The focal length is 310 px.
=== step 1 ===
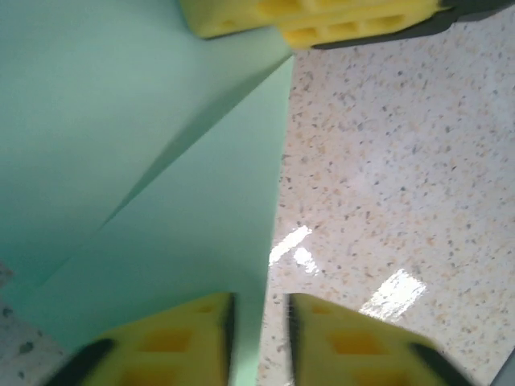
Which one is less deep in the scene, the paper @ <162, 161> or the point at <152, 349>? The point at <152, 349>.
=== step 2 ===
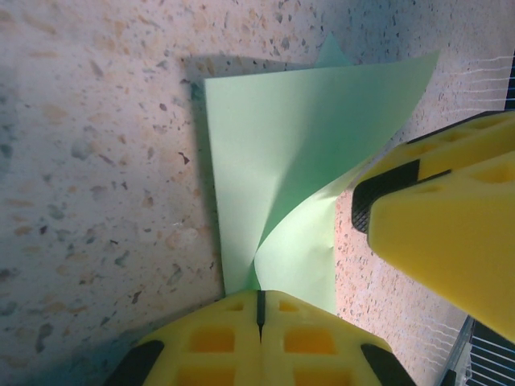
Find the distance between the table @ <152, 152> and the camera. 6.6 cm.
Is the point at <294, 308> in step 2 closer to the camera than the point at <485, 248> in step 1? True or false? True.
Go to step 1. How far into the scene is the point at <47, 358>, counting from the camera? 9.4 cm.
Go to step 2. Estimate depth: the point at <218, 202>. 8.0 cm.
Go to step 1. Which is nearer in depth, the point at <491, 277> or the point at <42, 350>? The point at <42, 350>.
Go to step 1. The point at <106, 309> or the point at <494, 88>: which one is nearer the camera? The point at <106, 309>.
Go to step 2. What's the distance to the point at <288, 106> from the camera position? 9.1 cm.
